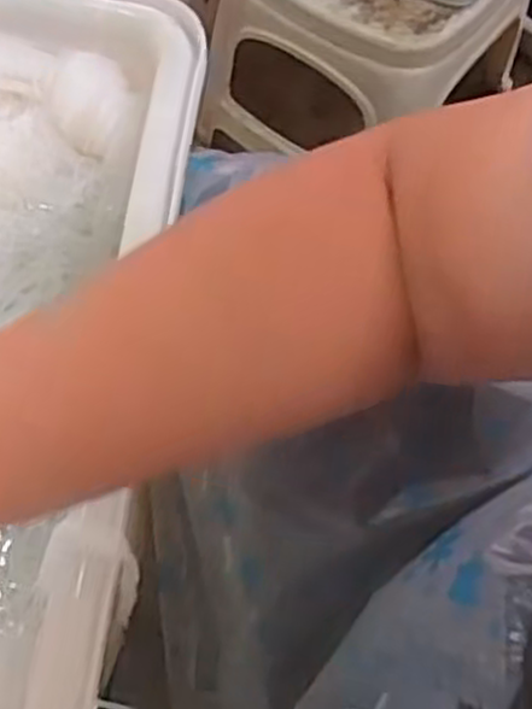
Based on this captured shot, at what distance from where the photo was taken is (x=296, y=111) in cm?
95.2

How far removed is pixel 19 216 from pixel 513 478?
0.996 ft

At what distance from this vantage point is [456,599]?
0.41 metres

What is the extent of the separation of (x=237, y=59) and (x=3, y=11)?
40.7 cm

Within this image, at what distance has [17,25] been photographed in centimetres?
54.9

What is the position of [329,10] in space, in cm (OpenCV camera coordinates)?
(6.1, -31.4, 79.1)

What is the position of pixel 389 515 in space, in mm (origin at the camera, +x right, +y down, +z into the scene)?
(57, 74, 469)

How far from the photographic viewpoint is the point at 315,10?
79.5 centimetres

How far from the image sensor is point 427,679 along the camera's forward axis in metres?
0.42

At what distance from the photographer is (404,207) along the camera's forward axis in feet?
0.98

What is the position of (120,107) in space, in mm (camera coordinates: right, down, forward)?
(-90, -154, 536)

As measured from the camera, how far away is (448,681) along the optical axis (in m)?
0.41

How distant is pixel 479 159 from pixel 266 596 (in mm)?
287

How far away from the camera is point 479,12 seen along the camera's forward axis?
2.645ft

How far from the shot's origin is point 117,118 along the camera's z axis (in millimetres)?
535

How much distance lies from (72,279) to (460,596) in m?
0.27
